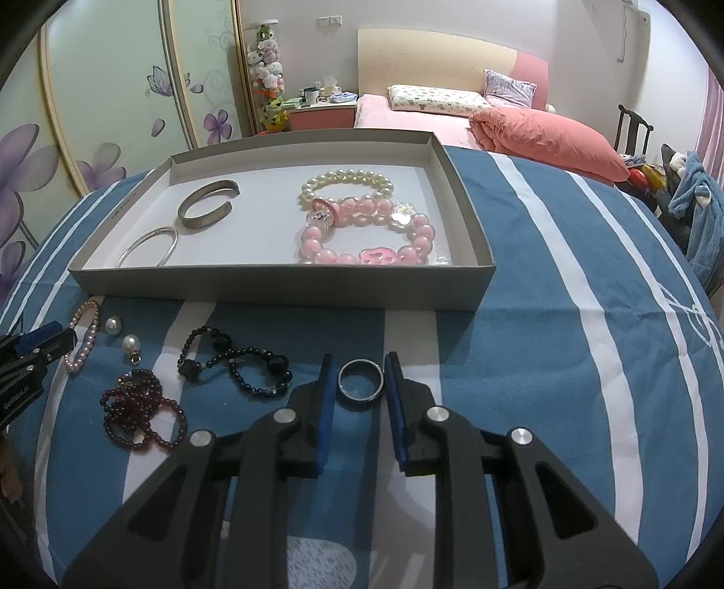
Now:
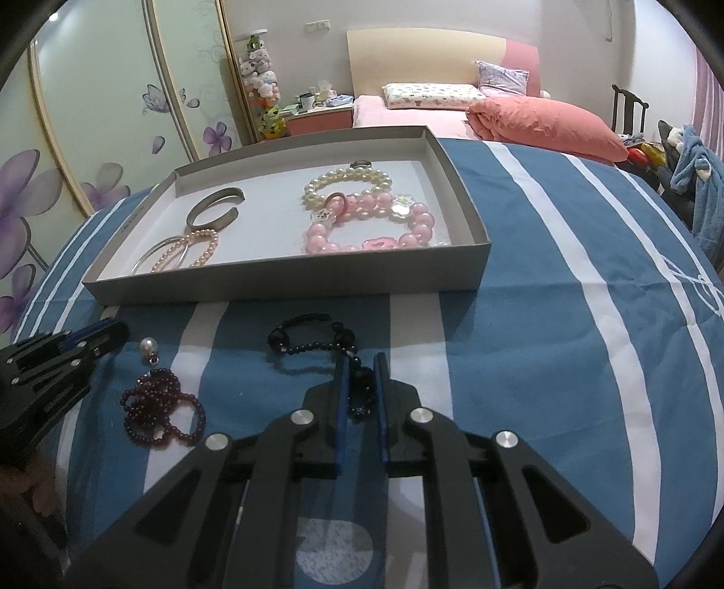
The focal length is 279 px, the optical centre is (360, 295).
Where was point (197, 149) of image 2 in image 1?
[197, 135]
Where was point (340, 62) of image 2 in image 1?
[349, 60]
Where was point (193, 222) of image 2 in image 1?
[185, 214]
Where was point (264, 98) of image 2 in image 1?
[268, 89]
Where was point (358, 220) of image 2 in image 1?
[356, 226]
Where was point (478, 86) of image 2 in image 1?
[484, 95]
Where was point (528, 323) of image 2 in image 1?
[524, 348]
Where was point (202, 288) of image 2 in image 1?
[189, 287]
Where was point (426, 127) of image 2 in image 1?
[432, 134]
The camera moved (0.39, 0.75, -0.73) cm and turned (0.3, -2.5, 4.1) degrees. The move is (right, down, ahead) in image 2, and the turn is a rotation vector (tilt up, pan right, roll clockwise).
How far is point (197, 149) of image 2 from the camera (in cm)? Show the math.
Match in image 1: (197, 135)
Lens distortion: too large to triangulate
Depth ≈ 123.7 cm
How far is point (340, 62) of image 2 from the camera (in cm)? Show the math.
Match in image 1: (349, 60)
Lens distortion: too large to triangulate
Depth ≈ 146.8 cm
